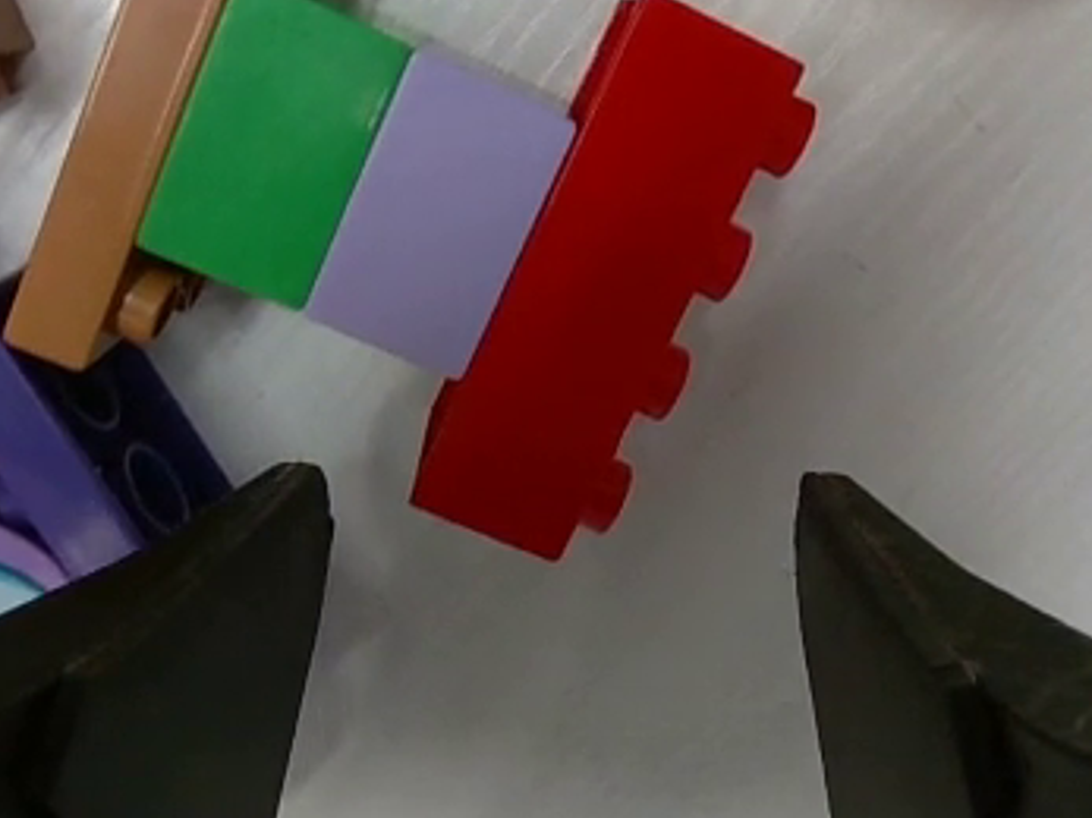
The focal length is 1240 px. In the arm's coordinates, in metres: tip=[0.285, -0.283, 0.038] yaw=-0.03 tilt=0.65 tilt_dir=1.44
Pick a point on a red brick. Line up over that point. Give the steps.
Red brick: at (618, 272)
Where the gripper would land: (555, 499)
Error right in the picture ≈ 0.007 m
Error up in the picture ≈ 0.028 m
Picture right, in the arm's axes = (cos(yaw), sin(yaw)) = (cos(-0.03), sin(-0.03)) = (1.000, -0.030)
Picture up, in the arm's axes = (-sin(yaw), cos(yaw)) = (0.030, 1.000)
Move = error right × picture right + error up × picture up = 0.007 × (1.000, -0.030) + 0.028 × (0.030, 1.000) = (0.008, 0.028) m
Goal = tip + move = (0.285, -0.283) + (0.008, 0.028) = (0.293, -0.255) m
Distance to move = √(0.008² + 0.028²) = 0.029 m
Lined up to begin with (within 0.02 m)? 0.029 ≥ 0.02, so no
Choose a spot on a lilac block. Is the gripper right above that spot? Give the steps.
Lilac block: at (442, 202)
Where the gripper would land: (555, 499)
Error right in the picture ≈ -0.012 m
Error up in the picture ≈ 0.036 m
Picture right, in the arm's axes = (cos(yaw), sin(yaw)) = (cos(-0.03), sin(-0.03)) = (1.000, -0.030)
Picture up, in the arm's axes = (-sin(yaw), cos(yaw)) = (0.030, 1.000)
Move = error right × picture right + error up × picture up = -0.012 × (1.000, -0.030) + 0.036 × (0.030, 1.000) = (-0.011, 0.036) m
Goal = tip + move = (0.285, -0.283) + (-0.011, 0.036) = (0.274, -0.247) m
Distance to move = √((-0.011)² + 0.036²) = 0.038 m
Lined up (within 0.02 m)? 0.038 ≥ 0.02, so no
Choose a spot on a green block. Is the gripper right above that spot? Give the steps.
Green block: at (272, 136)
Where the gripper would land: (555, 499)
Error right in the picture ≈ -0.029 m
Error up in the picture ≈ 0.043 m
Picture right, in the arm's axes = (cos(yaw), sin(yaw)) = (cos(-0.03), sin(-0.03)) = (1.000, -0.030)
Picture up, in the arm's axes = (-sin(yaw), cos(yaw)) = (0.030, 1.000)
Move = error right × picture right + error up × picture up = -0.029 × (1.000, -0.030) + 0.043 × (0.030, 1.000) = (-0.028, 0.044) m
Goal = tip + move = (0.285, -0.283) + (-0.028, 0.044) = (0.257, -0.239) m
Distance to move = √((-0.028)² + 0.044²) = 0.052 m
Lined up (within 0.02 m)? 0.052 ≥ 0.02, so no
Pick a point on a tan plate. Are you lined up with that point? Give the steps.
Tan plate: at (158, 67)
Where the gripper would land: (555, 499)
Error right in the picture ≈ -0.041 m
Error up in the picture ≈ 0.051 m
Picture right, in the arm's axes = (cos(yaw), sin(yaw)) = (cos(-0.03), sin(-0.03)) = (1.000, -0.030)
Picture up, in the arm's axes = (-sin(yaw), cos(yaw)) = (0.030, 1.000)
Move = error right × picture right + error up × picture up = -0.041 × (1.000, -0.030) + 0.051 × (0.030, 1.000) = (-0.039, 0.052) m
Goal = tip + move = (0.285, -0.283) + (-0.039, 0.052) = (0.246, -0.231) m
Distance to move = √((-0.039)² + 0.052²) = 0.065 m
Lined up (within 0.02 m)? 0.065 ≥ 0.02, so no
